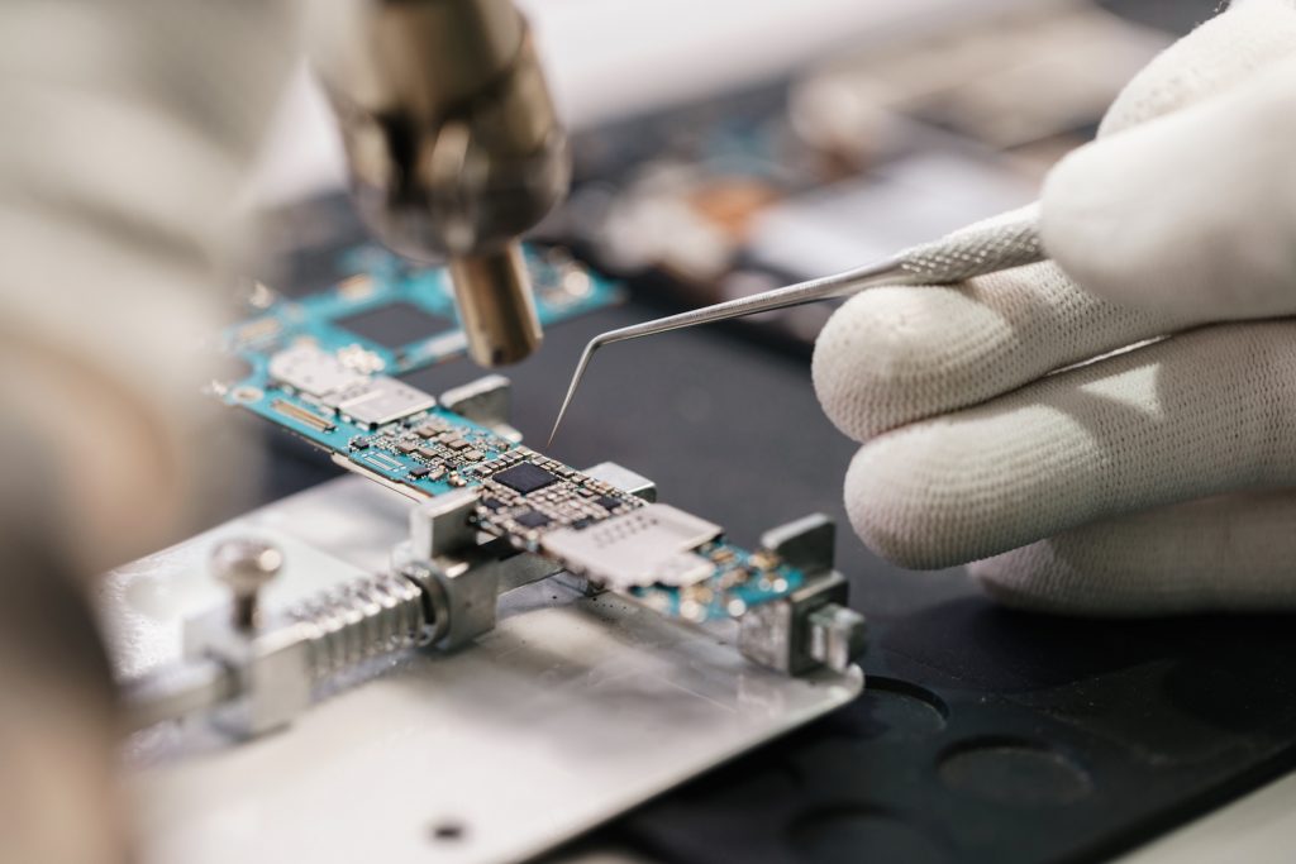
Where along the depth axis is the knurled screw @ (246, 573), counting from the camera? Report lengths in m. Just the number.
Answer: 0.354
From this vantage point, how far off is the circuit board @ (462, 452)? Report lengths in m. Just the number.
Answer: 0.410
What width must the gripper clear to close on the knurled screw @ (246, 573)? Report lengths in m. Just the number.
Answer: 0.008
